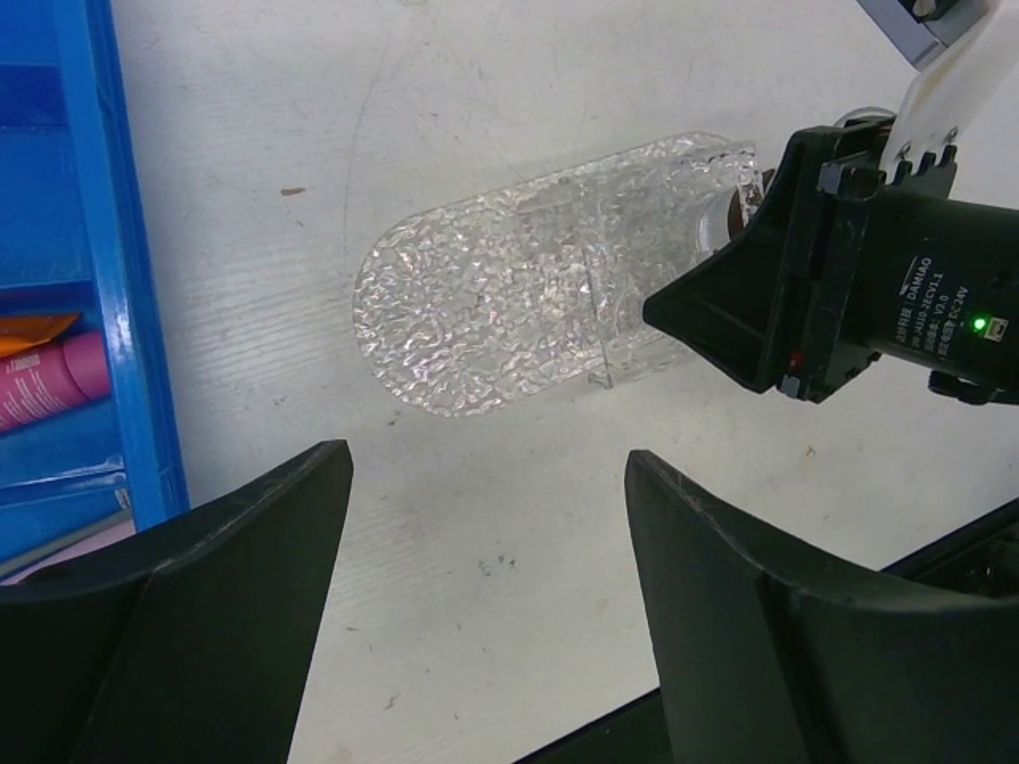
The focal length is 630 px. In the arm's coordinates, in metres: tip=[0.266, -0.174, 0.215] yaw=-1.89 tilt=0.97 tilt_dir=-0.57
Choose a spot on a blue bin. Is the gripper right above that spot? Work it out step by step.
Blue bin: at (97, 462)
Spot straight below the gripper: (370, 434)
Gap right in the image ≈ -0.127 m
Gap up in the image ≈ -0.012 m
Image right, in the arm's axes = (cos(yaw), sin(yaw)) = (cos(-1.89), sin(-1.89)) = (-0.314, -0.949)
Image up, in the arm's axes = (-sin(yaw), cos(yaw)) = (0.949, -0.314)
Move = gap right · image right + gap up · image up = -0.127 · (-0.314, -0.949) + (-0.012) · (0.949, -0.314) = (0.028, 0.124) m
New position = tip + move = (0.266, -0.174) + (0.028, 0.124) = (0.294, -0.050) m
Length of the move = √(0.028² + 0.124²) = 0.127 m
Lined up (within 0.02 m)? 0.127 ≥ 0.02, so no
